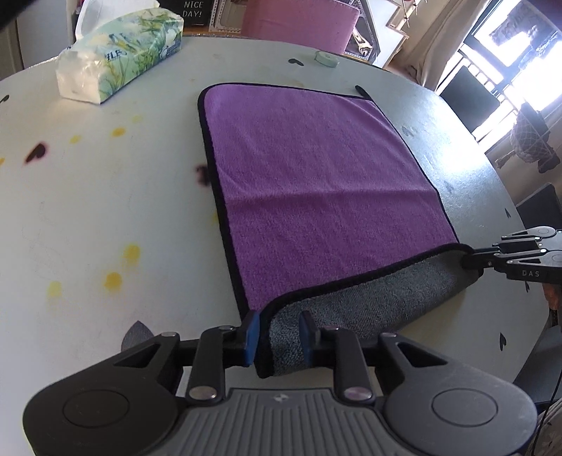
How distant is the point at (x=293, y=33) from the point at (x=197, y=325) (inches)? Just about 71.5 in.
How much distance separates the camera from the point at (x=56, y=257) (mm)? Its depth is about 147 mm.
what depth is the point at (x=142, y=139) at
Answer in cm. 21.0 cm, roughly.
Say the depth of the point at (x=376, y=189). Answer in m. 0.270 m.
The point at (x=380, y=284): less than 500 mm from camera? yes
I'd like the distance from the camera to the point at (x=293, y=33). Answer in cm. I'd say 122.2 cm.
